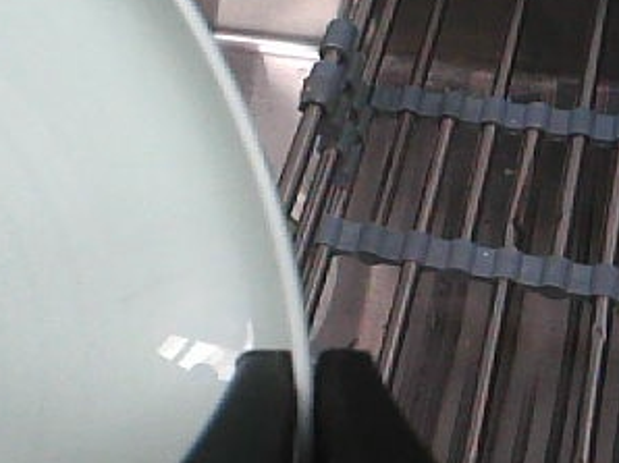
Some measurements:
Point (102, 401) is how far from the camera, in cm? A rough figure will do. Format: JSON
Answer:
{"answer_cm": 15}
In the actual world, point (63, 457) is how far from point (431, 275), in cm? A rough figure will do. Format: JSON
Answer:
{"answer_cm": 27}
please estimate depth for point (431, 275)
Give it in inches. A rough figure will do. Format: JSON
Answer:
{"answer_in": 16}
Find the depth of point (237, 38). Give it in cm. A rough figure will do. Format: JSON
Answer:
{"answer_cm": 62}
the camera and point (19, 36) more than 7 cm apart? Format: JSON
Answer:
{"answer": true}
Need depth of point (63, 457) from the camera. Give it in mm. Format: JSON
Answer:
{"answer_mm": 154}
